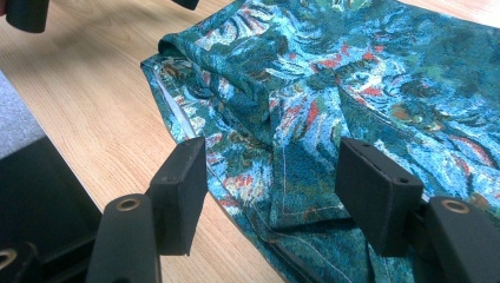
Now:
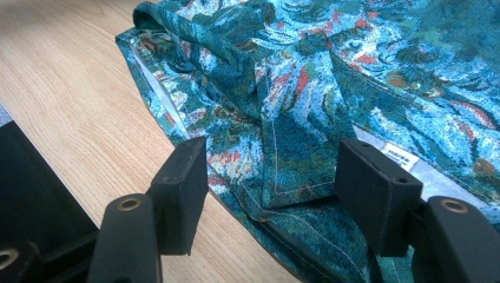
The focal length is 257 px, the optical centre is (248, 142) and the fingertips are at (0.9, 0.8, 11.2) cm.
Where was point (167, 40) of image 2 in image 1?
[187, 67]
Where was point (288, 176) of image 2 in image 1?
[295, 199]
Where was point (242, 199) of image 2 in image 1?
[253, 221]
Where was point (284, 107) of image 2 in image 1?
[295, 136]
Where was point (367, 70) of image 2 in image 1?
[372, 102]
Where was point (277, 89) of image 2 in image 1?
[289, 118]
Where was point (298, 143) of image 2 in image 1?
[307, 169]
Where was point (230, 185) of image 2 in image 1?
[243, 207]
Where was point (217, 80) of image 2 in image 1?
[234, 108]
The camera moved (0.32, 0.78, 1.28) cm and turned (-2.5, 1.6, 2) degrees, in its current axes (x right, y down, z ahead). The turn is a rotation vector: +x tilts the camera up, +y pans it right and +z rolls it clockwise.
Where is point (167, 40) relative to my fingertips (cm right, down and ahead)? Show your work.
In image 1: (187, 67)
Lens distortion: small
Without the rotation = (187, 67) rotated by (2.5, -1.6, -2) degrees = (176, 56)
Disparity in y = 56 - 40 = 16 px
Pixels from centre = 56 - 142 = -86 px
Depth = (focal length * move down - pixels from centre * move ahead) / disparity = (257 * 0.78 - (-86) * 1.28) / 16 = (200.46 - (-110.08)) / 16 = 310.54 / 16 = 19.4 cm
Right of the camera = (x - centre x) * depth / focal length = (167 - 248) * 19.4 / 257 = -6.1 cm
Down from the camera = (y - centre y) * depth / focal length = (40 - 142) * 19.4 / 257 = -7.7 cm
From the fingertips = (right, down, depth) - fingertips = (-6.1, -7.7, 19.4) - (0.9, 0.8, 11.2) = (-7.0, -8.5, 8.2) cm
Between the fingers? no
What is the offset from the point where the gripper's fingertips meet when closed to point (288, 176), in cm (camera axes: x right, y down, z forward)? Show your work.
In image 1: (295, 199)
Lens distortion: small, but the point shifts too little to triangulate reliably
Estimated depth ~ 11.8 cm
Right of the camera = (x - centre x) * depth / focal length = (288 - 248) * 11.8 / 257 = 1.8 cm
Down from the camera = (y - centre y) * depth / focal length = (176 - 142) * 11.8 / 257 = 1.6 cm
From the fingertips = (right, down, depth) - fingertips = (1.8, 1.6, 11.8) - (0.9, 0.8, 11.2) = (0.9, 0.8, 0.6) cm
Between the fingers? yes
